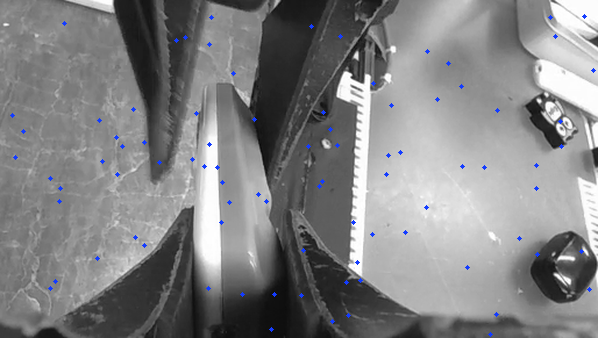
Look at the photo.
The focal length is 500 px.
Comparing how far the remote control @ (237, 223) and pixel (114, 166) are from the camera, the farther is pixel (114, 166).
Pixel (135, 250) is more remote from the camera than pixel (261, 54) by 163 millimeters.
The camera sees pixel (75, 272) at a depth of 340 millimeters.
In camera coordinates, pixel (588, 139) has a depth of 756 millimeters.
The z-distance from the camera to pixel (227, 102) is 178 millimeters.
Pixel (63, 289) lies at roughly 333 millimeters from the camera.
